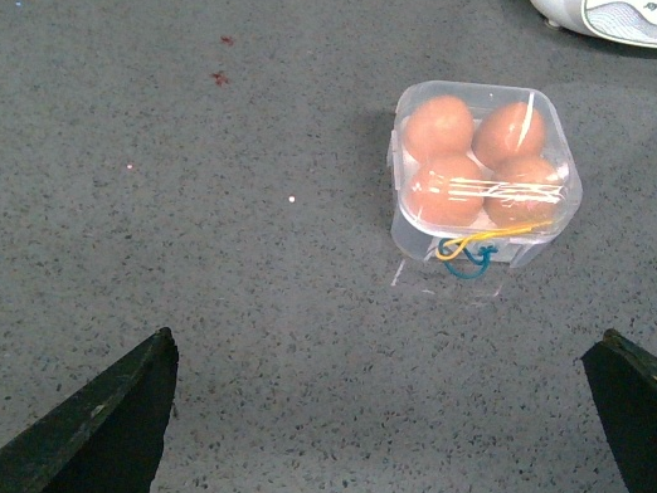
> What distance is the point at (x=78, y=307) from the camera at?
About 0.261 meters.
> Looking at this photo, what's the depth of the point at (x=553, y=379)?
About 0.265 meters.
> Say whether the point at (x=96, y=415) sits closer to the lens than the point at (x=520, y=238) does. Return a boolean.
True
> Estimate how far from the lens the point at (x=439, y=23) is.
About 0.448 meters.
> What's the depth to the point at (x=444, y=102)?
About 0.290 meters.
